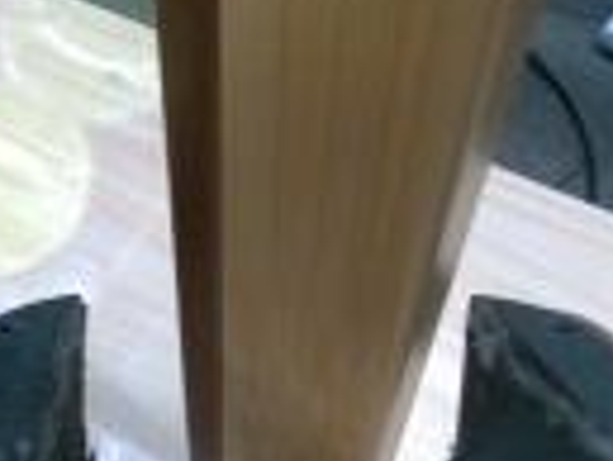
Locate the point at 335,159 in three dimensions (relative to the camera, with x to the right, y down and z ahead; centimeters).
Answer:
(0.2, -0.5, 7.8)

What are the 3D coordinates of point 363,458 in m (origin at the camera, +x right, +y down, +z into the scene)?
(0.006, 0.025, 0.113)

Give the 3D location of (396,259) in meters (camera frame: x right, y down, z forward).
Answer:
(0.007, 0.002, 0.085)

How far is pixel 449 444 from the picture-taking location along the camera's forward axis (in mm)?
327

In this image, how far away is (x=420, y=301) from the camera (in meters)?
0.090

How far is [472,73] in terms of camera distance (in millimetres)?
72

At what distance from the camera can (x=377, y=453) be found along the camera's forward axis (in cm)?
11.3

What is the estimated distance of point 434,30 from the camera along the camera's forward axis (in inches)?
2.73

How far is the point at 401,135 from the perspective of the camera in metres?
0.076

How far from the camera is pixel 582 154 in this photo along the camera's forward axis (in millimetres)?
1493

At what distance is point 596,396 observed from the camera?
3.24 inches

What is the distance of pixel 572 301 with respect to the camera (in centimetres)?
38.1
